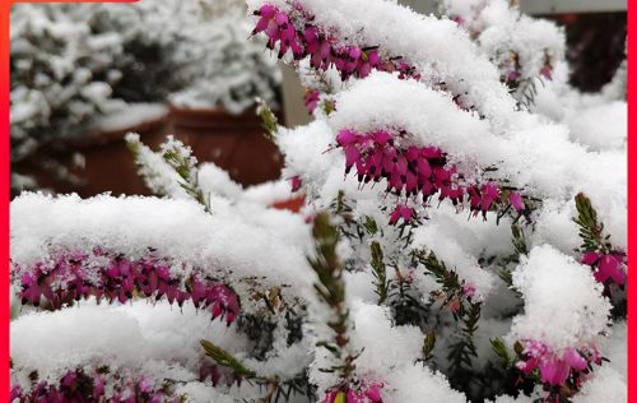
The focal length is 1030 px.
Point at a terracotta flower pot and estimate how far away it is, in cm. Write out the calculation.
Location: (97, 161)
Endpoints: (17, 171), (164, 137)
Apparent size = sqrt((164 - 17)^2 + (171 - 137)^2) = 151 px
True size ≈ 25.0 cm
Distance from the camera = focal length * true size / apparent size = 1030 * 25.0 / 151 = 170.5 cm
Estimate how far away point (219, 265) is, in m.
0.60
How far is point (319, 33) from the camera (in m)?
0.58
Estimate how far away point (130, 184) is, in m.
1.70
